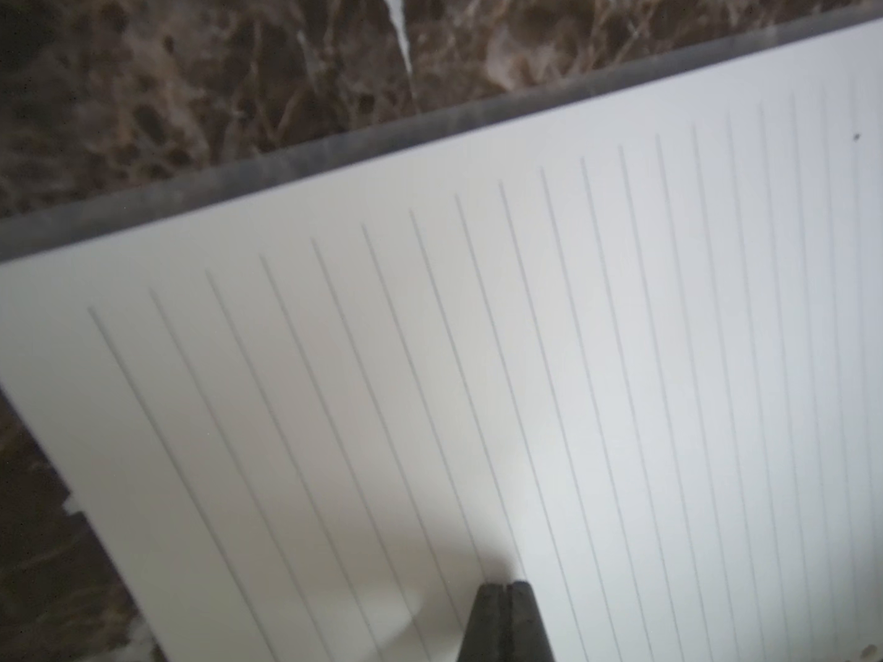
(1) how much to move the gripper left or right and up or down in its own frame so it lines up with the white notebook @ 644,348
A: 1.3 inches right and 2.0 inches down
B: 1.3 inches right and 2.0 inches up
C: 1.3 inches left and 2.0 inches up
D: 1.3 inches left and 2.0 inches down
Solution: B
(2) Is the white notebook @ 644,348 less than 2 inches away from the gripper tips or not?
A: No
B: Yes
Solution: A
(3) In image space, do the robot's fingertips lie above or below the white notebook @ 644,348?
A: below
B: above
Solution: A
